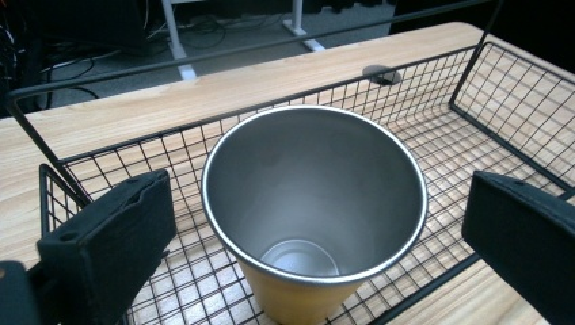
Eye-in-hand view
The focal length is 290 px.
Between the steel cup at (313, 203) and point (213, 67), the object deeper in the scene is point (213, 67).
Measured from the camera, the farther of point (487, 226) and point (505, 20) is point (505, 20).
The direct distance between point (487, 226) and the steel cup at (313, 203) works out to 115 millimetres.
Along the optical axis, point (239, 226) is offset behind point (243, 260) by 64 millimetres.
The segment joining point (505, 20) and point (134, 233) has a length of 1434 millimetres.
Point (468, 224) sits 82 millimetres from the camera.
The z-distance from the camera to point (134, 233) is 67 millimetres.
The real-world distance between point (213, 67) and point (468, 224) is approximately 1589 millimetres.
